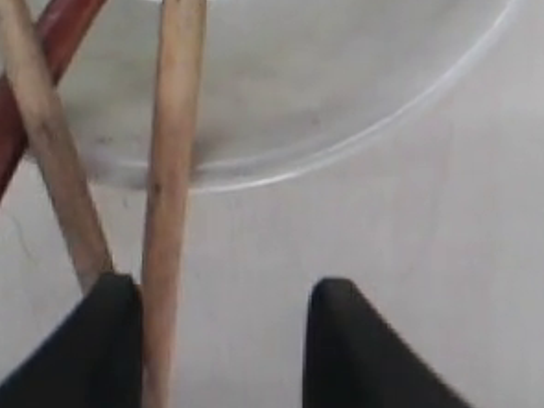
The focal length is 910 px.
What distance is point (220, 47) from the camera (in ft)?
0.609

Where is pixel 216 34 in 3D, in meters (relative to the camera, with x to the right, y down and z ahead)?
(-0.011, -0.035, 0.187)

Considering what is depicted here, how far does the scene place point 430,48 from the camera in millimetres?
151

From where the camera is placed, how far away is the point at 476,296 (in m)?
0.214

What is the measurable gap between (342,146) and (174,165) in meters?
0.029

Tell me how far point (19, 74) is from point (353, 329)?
6.5cm

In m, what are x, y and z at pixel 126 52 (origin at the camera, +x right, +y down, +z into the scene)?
(-0.029, -0.030, 0.175)

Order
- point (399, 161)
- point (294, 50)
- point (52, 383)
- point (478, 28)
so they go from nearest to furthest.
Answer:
point (52, 383)
point (478, 28)
point (294, 50)
point (399, 161)

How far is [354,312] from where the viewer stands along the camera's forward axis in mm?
108

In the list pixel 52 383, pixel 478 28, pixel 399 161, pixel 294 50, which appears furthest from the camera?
pixel 399 161

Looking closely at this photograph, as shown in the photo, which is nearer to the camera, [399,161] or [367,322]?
[367,322]

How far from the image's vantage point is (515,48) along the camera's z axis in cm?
20.3

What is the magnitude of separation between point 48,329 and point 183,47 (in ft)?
0.326

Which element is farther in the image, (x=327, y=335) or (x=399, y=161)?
(x=399, y=161)

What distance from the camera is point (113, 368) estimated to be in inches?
3.69

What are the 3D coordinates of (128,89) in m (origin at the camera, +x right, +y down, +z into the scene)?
(-0.026, -0.021, 0.164)

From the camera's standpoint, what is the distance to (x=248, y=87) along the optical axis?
0.561ft

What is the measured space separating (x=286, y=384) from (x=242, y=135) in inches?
3.15

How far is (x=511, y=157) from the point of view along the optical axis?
20.8 cm

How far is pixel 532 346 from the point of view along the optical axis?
0.218 meters

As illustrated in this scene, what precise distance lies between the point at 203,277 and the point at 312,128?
0.067 metres

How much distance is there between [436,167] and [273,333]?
5.2 centimetres

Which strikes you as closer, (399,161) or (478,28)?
(478,28)
